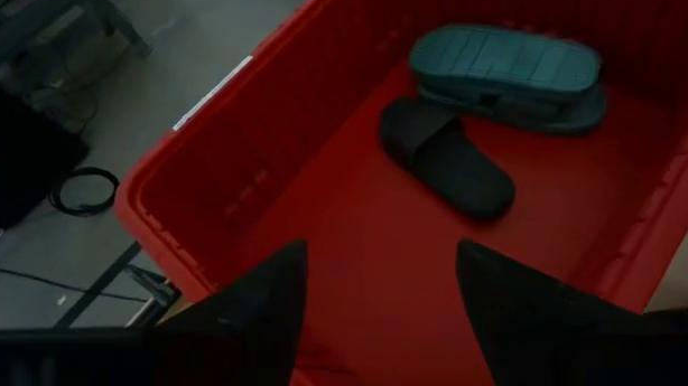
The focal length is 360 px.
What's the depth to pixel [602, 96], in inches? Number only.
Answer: 18
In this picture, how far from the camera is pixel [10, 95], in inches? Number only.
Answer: 73
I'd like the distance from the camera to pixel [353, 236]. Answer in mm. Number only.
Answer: 508
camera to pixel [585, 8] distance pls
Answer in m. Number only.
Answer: 0.45
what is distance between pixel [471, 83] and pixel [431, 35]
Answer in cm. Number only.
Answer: 12
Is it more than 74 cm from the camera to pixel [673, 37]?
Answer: No
